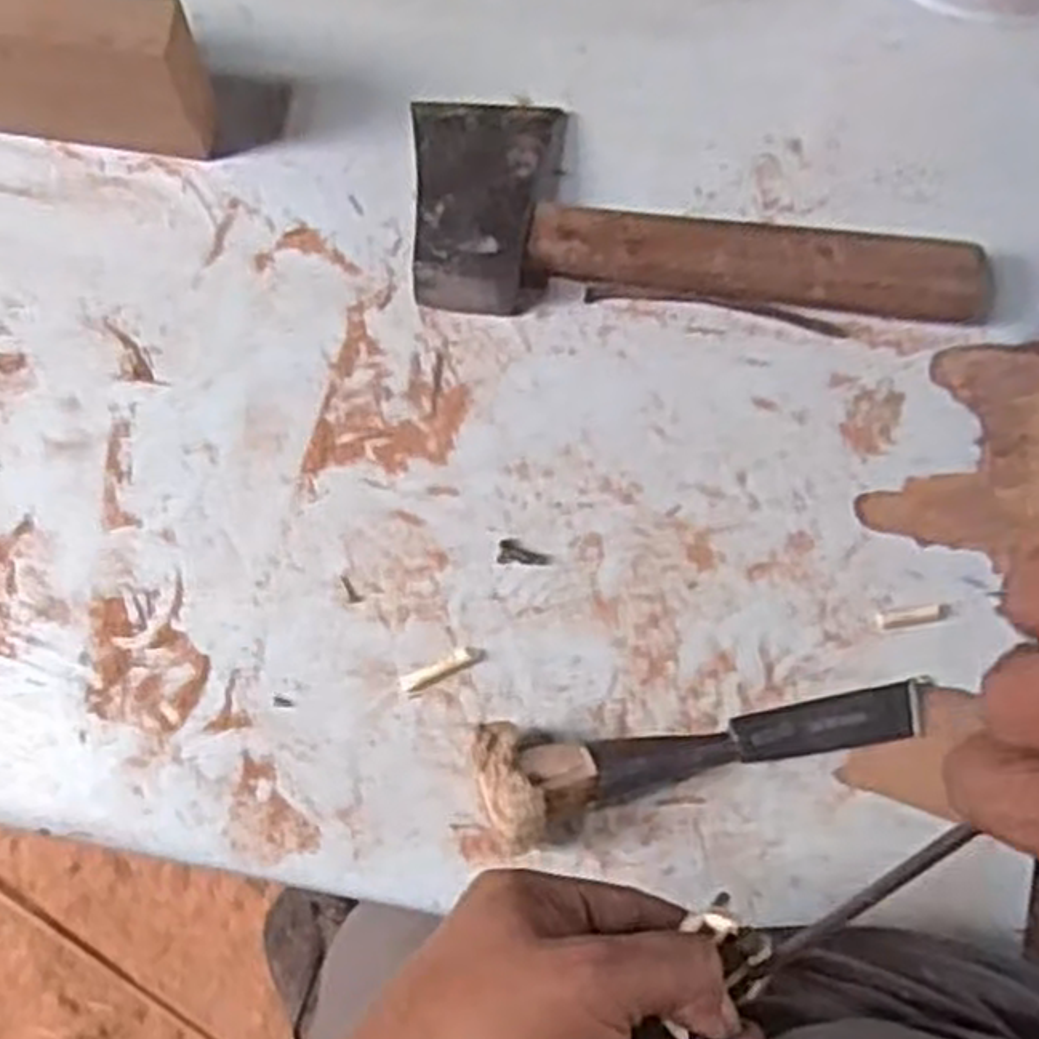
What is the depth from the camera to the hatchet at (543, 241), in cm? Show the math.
Edges: (413, 241), (988, 256)
Actual span across the view ≈ 27.7 cm
Span in pixels = √((988 − 413)² + (256 − 241)²) = 575 px
Focal length ≈ 1180 px
Depth = focal length × actual span ÷ span in pixels = 1180 × 27.7 ÷ 575 = 56.8 cm
